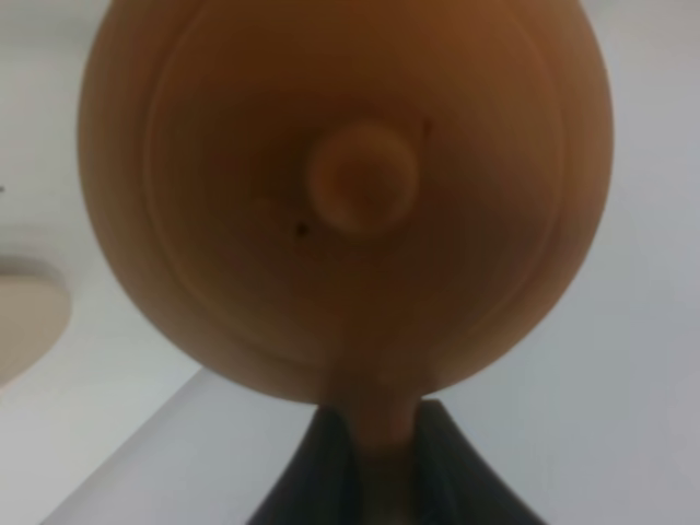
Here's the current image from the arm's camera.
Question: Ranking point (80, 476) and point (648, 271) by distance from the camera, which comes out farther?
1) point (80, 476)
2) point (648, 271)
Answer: 1

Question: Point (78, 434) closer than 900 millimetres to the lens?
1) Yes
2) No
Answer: 1

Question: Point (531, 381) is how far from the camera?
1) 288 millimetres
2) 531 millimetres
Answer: 2

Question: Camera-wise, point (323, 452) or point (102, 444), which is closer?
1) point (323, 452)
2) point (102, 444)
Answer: 1

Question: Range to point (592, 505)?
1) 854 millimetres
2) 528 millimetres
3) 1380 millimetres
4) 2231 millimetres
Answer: 2

